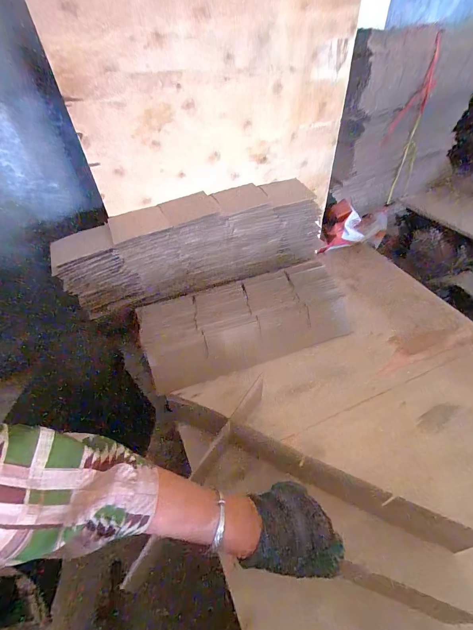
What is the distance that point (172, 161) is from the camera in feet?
2.021

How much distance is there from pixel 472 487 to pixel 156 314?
71.9 centimetres

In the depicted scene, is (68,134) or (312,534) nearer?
(312,534)

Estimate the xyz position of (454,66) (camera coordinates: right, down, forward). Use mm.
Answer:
(617, -703, 851)

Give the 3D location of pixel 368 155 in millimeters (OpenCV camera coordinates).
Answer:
(374, -454, 857)

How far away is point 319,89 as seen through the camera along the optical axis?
2.131 feet

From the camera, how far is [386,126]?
826 mm

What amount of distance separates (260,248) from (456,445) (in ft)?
1.998

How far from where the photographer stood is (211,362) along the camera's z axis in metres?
0.708

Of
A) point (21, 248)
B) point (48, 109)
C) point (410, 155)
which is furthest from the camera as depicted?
point (410, 155)

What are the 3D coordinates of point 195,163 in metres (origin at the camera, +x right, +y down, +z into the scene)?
(-0.088, -0.327, 0.653)

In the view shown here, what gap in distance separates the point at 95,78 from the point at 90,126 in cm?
11.9

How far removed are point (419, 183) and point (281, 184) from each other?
656mm

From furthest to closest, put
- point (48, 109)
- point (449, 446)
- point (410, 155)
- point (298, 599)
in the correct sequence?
point (410, 155)
point (449, 446)
point (48, 109)
point (298, 599)

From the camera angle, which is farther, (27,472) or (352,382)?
(352,382)

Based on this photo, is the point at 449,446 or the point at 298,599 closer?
the point at 298,599

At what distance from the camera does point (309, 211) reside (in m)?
0.751

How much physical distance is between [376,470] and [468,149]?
3.707 feet

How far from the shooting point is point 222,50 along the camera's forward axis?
0.440 metres

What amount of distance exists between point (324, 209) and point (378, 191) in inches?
11.38

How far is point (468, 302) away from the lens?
98.7 centimetres

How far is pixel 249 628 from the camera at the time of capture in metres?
0.418

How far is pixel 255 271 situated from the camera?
0.838 meters
